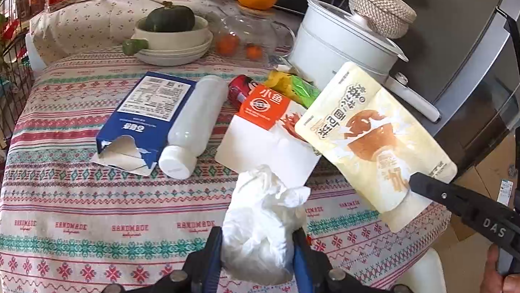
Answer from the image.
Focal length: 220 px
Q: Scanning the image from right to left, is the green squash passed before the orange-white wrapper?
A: No.
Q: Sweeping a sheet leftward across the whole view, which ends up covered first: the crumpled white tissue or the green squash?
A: The crumpled white tissue.
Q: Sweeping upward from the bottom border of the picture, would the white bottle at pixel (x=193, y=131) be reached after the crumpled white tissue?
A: Yes.
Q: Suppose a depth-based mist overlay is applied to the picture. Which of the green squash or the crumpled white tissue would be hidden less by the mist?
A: The crumpled white tissue.
